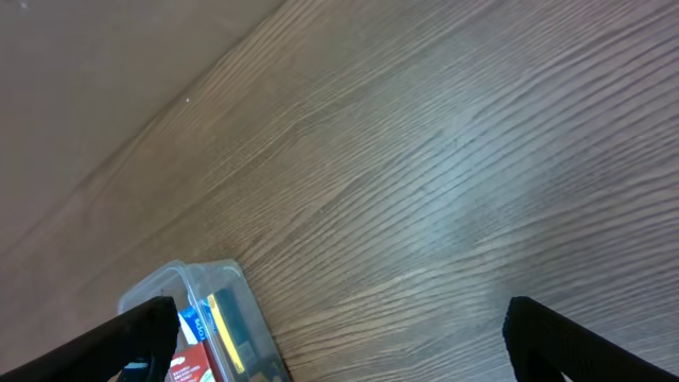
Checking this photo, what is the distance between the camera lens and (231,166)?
481 millimetres

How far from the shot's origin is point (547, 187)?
320 millimetres

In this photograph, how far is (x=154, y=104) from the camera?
1.738ft

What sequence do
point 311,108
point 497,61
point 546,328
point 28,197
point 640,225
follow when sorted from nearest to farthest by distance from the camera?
point 546,328 < point 640,225 < point 497,61 < point 311,108 < point 28,197

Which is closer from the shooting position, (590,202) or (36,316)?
(590,202)

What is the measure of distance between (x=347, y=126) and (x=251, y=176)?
151mm

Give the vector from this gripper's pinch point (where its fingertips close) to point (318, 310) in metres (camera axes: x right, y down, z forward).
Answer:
(-0.021, 0.113, 0.327)

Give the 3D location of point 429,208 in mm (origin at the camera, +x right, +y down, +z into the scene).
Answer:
(99, 20, 366)

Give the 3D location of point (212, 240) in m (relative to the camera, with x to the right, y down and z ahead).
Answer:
(-0.178, 0.073, 0.495)

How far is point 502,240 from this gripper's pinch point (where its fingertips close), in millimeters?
291

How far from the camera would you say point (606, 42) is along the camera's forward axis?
0.302m

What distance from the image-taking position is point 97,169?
0.610 metres

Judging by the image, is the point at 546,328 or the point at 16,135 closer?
the point at 546,328

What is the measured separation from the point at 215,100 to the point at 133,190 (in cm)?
22.3

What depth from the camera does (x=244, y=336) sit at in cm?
43.7

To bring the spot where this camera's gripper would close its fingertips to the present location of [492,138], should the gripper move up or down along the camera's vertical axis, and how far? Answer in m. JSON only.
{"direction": "up", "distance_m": 0.086}

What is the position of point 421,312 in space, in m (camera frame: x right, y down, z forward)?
(0.092, 0.132, 0.369)

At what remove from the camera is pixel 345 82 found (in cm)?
40.9

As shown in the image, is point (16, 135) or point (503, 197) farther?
point (16, 135)

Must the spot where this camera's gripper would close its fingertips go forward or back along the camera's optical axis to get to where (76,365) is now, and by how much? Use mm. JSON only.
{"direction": "back", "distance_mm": 34}

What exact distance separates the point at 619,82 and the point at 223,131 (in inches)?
17.70

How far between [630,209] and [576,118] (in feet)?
0.298

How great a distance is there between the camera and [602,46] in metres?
0.303

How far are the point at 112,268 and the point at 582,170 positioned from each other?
0.690 metres

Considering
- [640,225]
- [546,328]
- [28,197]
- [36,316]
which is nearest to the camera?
[546,328]

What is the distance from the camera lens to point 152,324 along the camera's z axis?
83 millimetres

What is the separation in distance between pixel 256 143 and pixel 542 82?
33.7 cm
